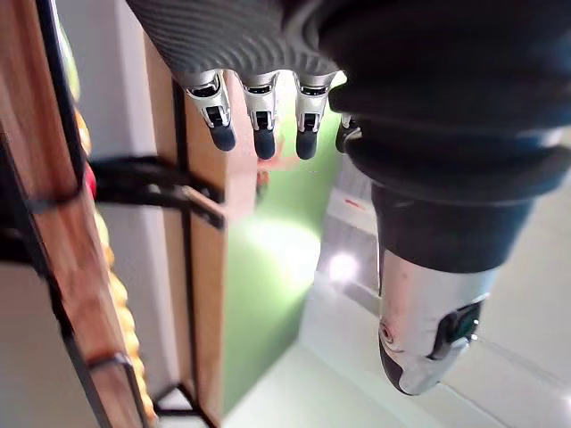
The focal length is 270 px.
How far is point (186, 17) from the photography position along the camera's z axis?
0.229 feet

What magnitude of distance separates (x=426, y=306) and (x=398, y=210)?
0.04m

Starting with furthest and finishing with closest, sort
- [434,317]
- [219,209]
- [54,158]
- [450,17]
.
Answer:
[219,209]
[54,158]
[434,317]
[450,17]

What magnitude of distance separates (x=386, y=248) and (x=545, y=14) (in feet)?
0.21

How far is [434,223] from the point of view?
7.2 cm

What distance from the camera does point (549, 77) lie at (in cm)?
4.5

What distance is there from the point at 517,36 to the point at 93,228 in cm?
41.4

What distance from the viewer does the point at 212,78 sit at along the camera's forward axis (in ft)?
0.34

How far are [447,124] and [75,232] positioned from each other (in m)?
0.41

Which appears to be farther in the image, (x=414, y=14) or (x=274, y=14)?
(x=274, y=14)

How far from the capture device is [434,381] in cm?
10.9

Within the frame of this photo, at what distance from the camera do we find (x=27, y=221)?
11.51 inches

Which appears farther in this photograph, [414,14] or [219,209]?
[219,209]

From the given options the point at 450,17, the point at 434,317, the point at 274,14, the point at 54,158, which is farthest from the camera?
the point at 54,158

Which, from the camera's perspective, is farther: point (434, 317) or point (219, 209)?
point (219, 209)

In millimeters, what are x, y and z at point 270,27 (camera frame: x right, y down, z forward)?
(-6, -50, 69)

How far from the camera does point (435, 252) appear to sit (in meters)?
0.08

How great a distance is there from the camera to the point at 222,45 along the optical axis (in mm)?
78

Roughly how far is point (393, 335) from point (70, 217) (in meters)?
0.37

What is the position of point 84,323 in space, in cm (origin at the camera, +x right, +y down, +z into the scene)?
(-31.5, 15.2, 40.5)

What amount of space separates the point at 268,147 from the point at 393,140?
139mm

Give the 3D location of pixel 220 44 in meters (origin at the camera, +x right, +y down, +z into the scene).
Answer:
(-0.021, -0.051, 0.077)

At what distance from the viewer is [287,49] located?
0.08 meters
